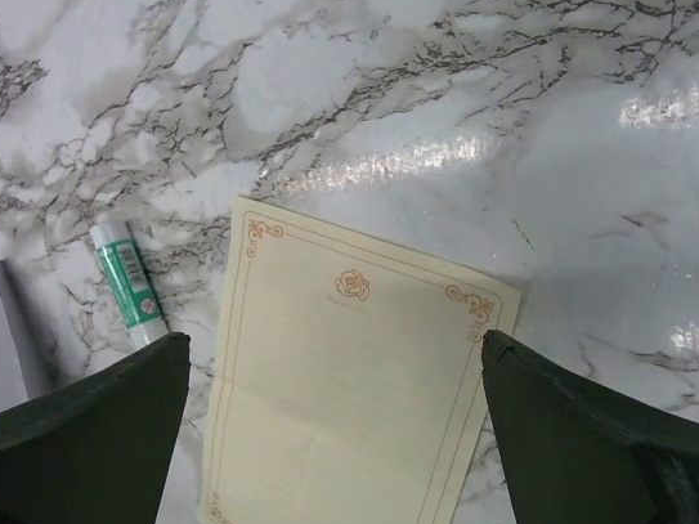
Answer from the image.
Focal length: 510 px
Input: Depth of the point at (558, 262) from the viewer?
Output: In this image, the depth of the point at (558, 262) is roughly 7.4 in.
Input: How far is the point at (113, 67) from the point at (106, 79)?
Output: A straight line from the point at (113, 67) to the point at (106, 79) would be 0.3 in long.
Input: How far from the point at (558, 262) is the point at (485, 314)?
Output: A string stretched from the point at (485, 314) to the point at (558, 262) would measure 1.4 in.
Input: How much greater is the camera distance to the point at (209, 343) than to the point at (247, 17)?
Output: In this image, the point at (209, 343) is behind the point at (247, 17) by roughly 1.9 in.
